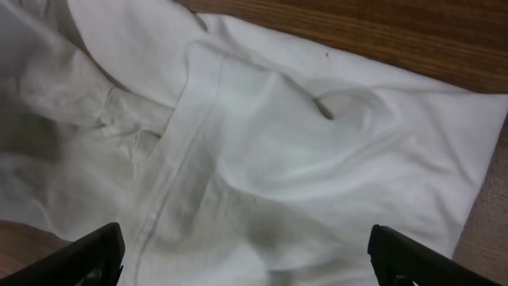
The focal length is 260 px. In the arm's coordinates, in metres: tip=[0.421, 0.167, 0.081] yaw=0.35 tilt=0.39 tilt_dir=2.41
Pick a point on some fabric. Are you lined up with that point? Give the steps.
Fabric: pixel (209, 131)
Going straight down, the gripper lands at: (275, 181)
Gap right in the image: about -0.049 m
Gap up in the image: about 0.034 m
Image right, in the arm's axes = (cos(yaw), sin(yaw)) = (cos(0.35), sin(0.35)) = (0.939, 0.343)
Image up, in the arm's axes = (-sin(yaw), cos(yaw)) = (-0.343, 0.939)
Move = gap right * image right + gap up * image up = -0.049 * (0.939, 0.343) + 0.034 * (-0.343, 0.939) = (-0.058, 0.015) m
New position = tip + move = (0.421, 0.167) + (-0.058, 0.015) = (0.363, 0.182) m
Length of the move = sqrt((-0.058)^2 + 0.015^2) = 0.060 m
Lined up (within 0.02 m)? 0.060 >= 0.02, so no
